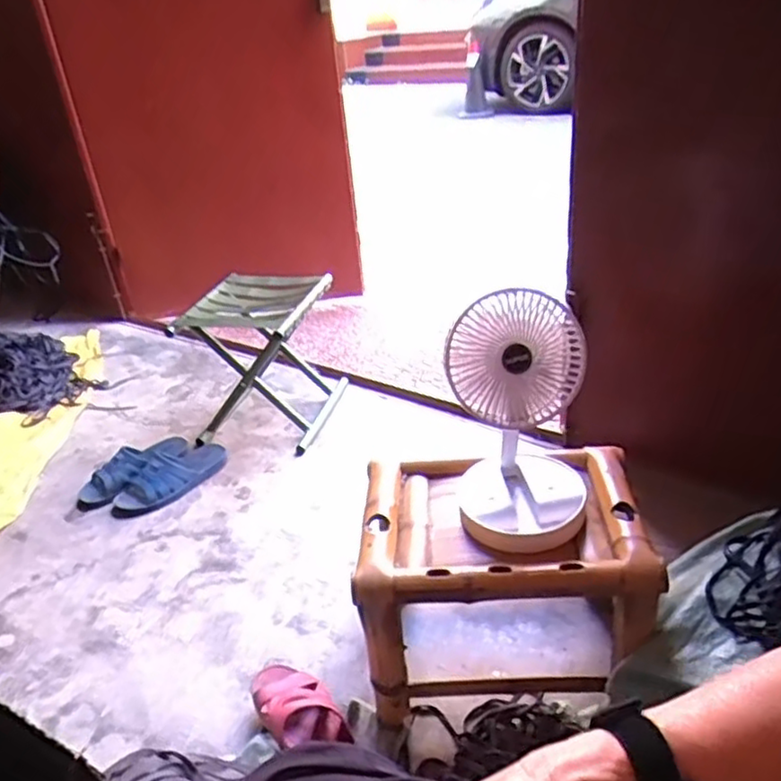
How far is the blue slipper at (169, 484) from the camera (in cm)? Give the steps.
Edges: (112, 515), (218, 444)
Physical size across the view: about 26.8 cm
Size in pixels = sqrt((218 - 112)^2 + (515 - 444)^2) = 128 px
Focal length: about 680 px
Depth = focal length * physical size / size in pixels = 680 * 26.8 / 128 = 142.4 cm
